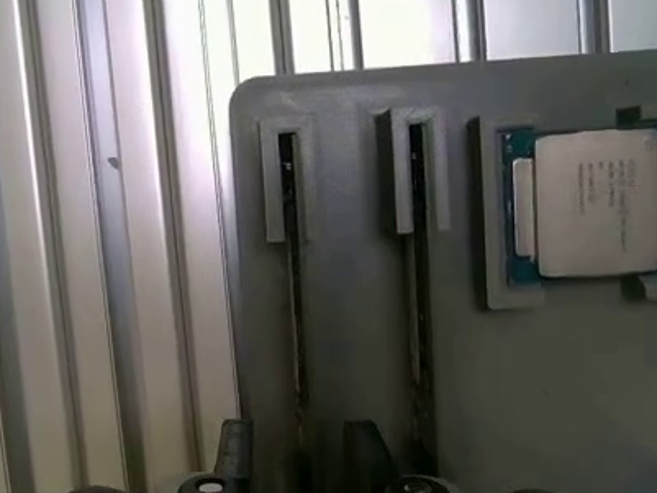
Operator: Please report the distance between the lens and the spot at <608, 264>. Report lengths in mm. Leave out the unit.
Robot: 200
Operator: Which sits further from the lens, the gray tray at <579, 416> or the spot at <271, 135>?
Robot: gray tray at <579, 416>
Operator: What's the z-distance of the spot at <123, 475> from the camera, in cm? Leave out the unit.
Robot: 21.4
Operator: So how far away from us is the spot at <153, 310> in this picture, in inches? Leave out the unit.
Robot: 8.3
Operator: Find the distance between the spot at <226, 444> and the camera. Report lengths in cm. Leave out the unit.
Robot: 13.1
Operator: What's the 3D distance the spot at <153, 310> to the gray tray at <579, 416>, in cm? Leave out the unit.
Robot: 14.2
